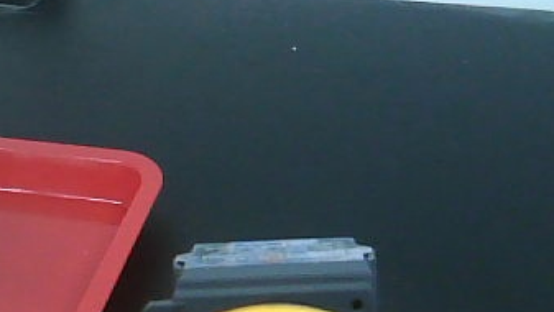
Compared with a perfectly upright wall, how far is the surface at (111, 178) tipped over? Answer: 17°
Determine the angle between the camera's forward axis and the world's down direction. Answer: 55°
